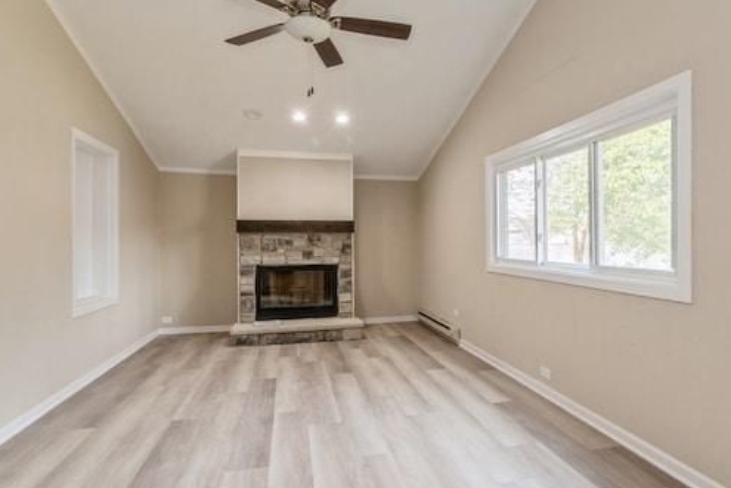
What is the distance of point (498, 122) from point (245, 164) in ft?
10.9

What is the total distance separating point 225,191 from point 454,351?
155 inches

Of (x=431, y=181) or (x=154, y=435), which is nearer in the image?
(x=154, y=435)

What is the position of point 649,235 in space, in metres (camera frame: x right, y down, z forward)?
(1.74, -0.05, 2.30)

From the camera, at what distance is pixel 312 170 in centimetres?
554

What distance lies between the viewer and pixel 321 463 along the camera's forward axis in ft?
7.16

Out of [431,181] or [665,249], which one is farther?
[431,181]

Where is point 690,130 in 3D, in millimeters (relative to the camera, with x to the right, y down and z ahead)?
(1674, -579, 1936)

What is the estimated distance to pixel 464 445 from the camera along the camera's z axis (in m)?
2.32

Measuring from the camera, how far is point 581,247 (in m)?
2.92

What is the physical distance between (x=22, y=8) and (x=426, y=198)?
462 centimetres

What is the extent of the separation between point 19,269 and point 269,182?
9.89 ft

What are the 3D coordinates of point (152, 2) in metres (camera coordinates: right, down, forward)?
(-1.70, -1.93, 3.27)

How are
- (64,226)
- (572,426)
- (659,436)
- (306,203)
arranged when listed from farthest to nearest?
(306,203), (64,226), (572,426), (659,436)

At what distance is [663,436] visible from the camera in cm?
204

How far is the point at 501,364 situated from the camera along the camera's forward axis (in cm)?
368

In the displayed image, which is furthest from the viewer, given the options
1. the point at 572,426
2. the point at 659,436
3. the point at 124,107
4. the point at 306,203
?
the point at 306,203

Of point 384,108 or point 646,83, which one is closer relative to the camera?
point 646,83

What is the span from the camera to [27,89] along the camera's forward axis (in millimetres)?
2902

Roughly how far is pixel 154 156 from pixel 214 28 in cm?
250

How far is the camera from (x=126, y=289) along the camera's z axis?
14.8ft

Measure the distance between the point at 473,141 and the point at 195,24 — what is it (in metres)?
2.90

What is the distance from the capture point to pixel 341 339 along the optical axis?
5.05 metres
